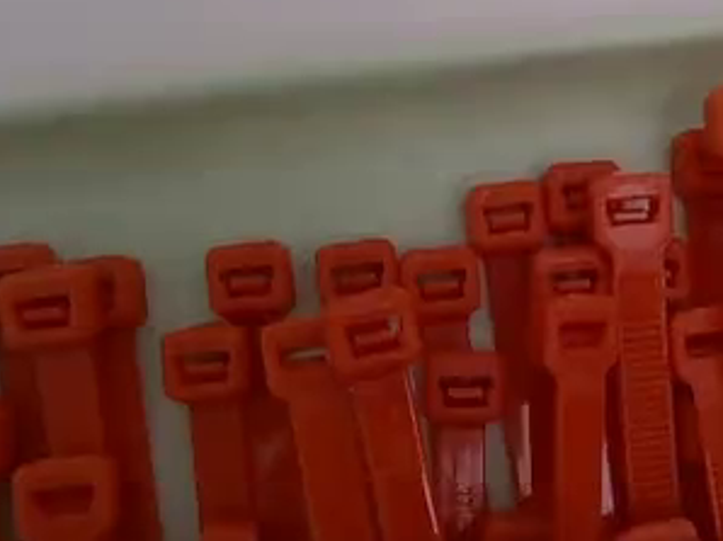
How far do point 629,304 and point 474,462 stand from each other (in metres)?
0.025

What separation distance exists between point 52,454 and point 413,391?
39 mm

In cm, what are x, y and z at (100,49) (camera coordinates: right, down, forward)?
(-3.1, -2.7, 12.1)

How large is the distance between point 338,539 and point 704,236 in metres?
0.054

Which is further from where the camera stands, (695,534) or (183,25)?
(183,25)

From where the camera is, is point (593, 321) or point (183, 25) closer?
point (593, 321)

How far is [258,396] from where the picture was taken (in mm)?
109

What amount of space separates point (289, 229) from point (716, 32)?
5.5 centimetres

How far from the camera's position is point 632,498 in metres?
0.102

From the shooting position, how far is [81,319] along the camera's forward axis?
0.106 m

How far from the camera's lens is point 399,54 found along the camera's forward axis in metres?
0.111

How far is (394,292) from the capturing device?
0.107 m

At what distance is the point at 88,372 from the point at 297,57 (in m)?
0.044

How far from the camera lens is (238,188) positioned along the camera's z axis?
0.115 metres

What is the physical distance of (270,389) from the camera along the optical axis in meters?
0.109

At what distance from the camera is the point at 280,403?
0.108 metres

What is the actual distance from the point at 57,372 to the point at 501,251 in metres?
0.050

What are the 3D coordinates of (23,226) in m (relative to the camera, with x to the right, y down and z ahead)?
(-0.037, -0.005, 0.115)

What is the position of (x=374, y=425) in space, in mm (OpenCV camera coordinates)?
(2, 17, 104)

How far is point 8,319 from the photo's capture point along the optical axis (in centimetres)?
10.6
